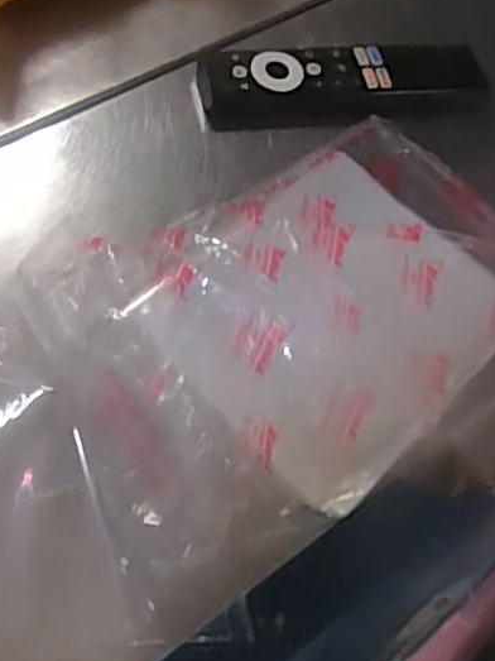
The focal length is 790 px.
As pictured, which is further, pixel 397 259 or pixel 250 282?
pixel 397 259

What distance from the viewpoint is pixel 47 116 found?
407 mm

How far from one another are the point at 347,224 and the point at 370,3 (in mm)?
209

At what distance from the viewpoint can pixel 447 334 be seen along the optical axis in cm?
38.3

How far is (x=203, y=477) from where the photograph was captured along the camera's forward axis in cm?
33.2

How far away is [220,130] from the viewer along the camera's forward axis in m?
0.429

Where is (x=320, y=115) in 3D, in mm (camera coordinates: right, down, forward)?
(41, -121, 442)

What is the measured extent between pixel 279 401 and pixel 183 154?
15.6 centimetres

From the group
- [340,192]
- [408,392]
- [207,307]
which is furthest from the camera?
[340,192]

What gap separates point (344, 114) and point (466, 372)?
0.158 meters

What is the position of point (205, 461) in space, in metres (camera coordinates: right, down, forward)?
(-0.019, 0.052, 0.332)

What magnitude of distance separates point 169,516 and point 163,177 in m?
0.177

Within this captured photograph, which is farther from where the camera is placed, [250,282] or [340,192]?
[340,192]

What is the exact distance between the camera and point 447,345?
0.379m

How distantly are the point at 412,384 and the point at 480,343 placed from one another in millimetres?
45

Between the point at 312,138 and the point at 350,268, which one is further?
the point at 312,138

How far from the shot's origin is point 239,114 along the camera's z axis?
431 millimetres

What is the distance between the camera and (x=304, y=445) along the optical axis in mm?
338

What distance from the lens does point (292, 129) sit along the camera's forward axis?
1.436ft

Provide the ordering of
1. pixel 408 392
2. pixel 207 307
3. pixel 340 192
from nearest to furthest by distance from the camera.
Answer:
pixel 207 307 → pixel 408 392 → pixel 340 192

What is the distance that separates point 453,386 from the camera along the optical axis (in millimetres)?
372

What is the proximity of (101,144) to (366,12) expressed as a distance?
224mm

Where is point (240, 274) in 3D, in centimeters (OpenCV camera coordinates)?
(-0.4, -2.4, 33.9)
